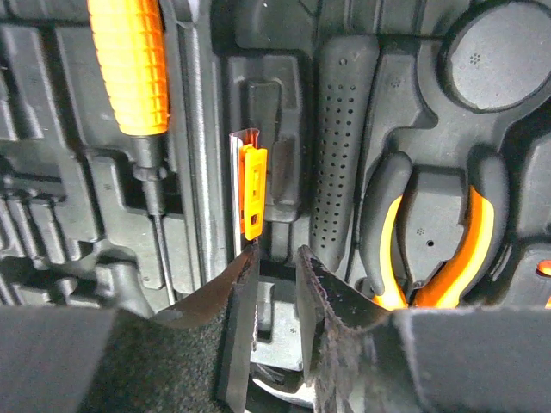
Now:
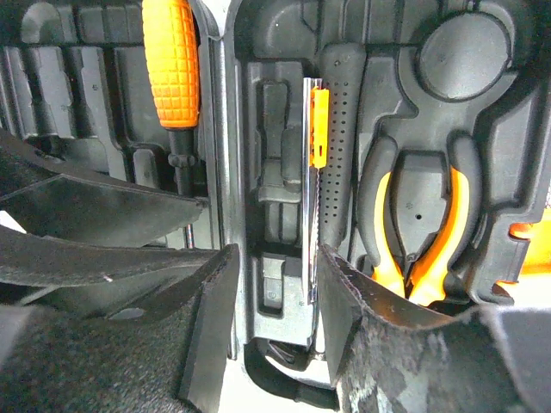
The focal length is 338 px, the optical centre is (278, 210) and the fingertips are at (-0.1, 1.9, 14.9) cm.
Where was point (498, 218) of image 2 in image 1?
[526, 254]
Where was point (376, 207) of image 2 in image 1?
[383, 233]
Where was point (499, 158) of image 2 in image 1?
[534, 185]
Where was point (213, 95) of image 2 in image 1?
[185, 98]
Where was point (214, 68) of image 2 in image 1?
[186, 63]
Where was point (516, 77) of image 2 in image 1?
out of view
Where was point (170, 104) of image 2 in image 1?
[131, 107]
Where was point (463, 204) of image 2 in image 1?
[484, 232]
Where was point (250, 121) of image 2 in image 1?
[232, 130]
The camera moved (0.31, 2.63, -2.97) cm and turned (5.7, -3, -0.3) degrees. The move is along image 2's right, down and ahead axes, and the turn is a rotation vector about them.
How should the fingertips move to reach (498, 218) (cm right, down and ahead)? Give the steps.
Same point in image 1: (526, 254)
Lens distortion: small
Without the rotation = (526, 254) rotated by (-5.7, 3, 0.3) degrees = (559, 293)
Shift in y = 293 − 218 = 75 px
Pixels from centre = 293 − 210 = 83 px
Depth = (focal length × move down − pixels from centre × move ahead) / shift = (338 × 2.63 − 83 × (-2.97)) / 75 = (888.94 − (-246.51)) / 75 = 1135.45 / 75 = 15.1 cm
Right of the camera = (x − centre x) × depth / focal length = (498 − 278) × 15.1 / 338 = 9.8 cm
Down from the camera = (y − centre y) × depth / focal length = (218 − 210) × 15.1 / 338 = 0.4 cm
Offset = (right, down, depth) − fingertips = (9.8, 0.4, 15.1) − (-0.1, 1.9, 14.9) = (9.9, -1.5, 0.2) cm
Between the fingers? no
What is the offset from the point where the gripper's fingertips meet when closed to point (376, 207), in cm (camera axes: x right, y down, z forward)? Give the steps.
Same point in image 1: (383, 233)
Lens distortion: small
Without the rotation = (383, 233) rotated by (-5.7, 3, 0.3) degrees = (404, 268)
Shift in y = 268 − 207 = 61 px
Pixels from centre = 268 − 210 = 58 px
Depth = (focal length × move down − pixels from centre × move ahead) / shift = (338 × 2.63 − 58 × (-2.97)) / 61 = (888.94 − (-172.26)) / 61 = 1061.2 / 61 = 17.4 cm
Right of the camera = (x − centre x) × depth / focal length = (376 − 278) × 17.4 / 338 = 5.0 cm
Down from the camera = (y − centre y) × depth / focal length = (207 − 210) × 17.4 / 338 = -0.2 cm
Offset = (right, down, depth) − fingertips = (5.0, -0.2, 17.4) − (-0.1, 1.9, 14.9) = (5.1, -2.1, 2.5) cm
Between the fingers? no
